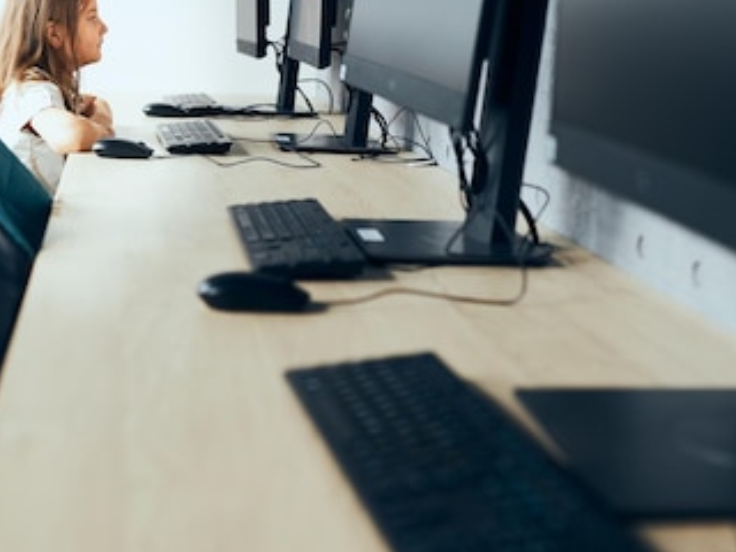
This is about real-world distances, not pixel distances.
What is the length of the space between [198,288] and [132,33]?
3238 mm

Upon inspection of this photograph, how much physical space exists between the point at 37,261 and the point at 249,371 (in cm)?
53

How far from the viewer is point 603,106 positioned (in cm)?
110

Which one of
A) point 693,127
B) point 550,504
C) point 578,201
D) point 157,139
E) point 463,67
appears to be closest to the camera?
point 550,504

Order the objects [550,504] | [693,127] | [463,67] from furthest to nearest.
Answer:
[463,67] → [693,127] → [550,504]

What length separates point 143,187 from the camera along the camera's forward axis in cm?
213

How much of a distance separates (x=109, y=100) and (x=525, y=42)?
2.74 meters

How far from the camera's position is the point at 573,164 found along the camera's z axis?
46.0 inches

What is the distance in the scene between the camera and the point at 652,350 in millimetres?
1234

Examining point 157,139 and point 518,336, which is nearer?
point 518,336

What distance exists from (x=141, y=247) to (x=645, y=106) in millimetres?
828

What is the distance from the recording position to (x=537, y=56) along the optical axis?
155cm

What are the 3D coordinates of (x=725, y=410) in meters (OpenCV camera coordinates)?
(0.30, 0.11, 1.02)

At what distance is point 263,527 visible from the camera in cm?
79

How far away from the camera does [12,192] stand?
6.76 ft

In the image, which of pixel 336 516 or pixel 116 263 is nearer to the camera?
pixel 336 516

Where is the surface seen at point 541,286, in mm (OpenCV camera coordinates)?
(215, 12, 1493)

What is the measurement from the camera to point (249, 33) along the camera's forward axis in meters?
3.55

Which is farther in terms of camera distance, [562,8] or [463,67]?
[463,67]

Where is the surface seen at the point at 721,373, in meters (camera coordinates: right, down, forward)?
(0.34, 0.09, 1.16)

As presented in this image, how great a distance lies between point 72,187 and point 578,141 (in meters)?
1.19

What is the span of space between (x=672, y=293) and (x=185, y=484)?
808 millimetres

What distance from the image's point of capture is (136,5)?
436 cm
